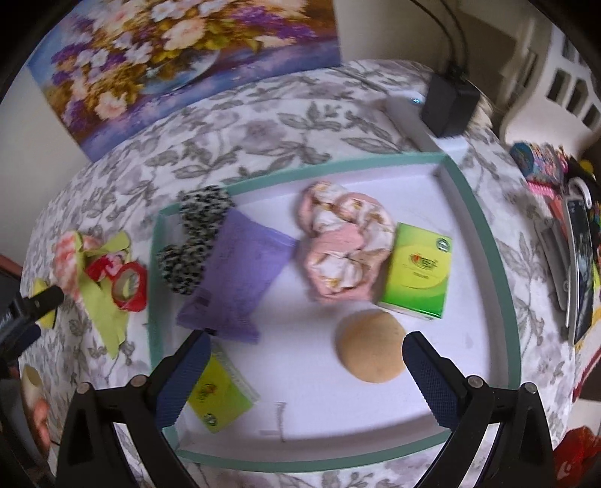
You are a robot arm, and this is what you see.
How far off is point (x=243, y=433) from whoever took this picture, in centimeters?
About 14.9 centimeters.
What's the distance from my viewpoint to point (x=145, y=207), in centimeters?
It's roughly 24.2 centimeters from the lens.
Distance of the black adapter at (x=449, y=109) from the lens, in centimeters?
It's roughly 14.4 centimeters from the lens.
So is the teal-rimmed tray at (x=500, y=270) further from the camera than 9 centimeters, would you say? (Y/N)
Y.
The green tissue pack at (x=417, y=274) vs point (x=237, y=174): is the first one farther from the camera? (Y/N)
N.
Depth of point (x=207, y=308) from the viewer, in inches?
I'd say 5.6 inches.
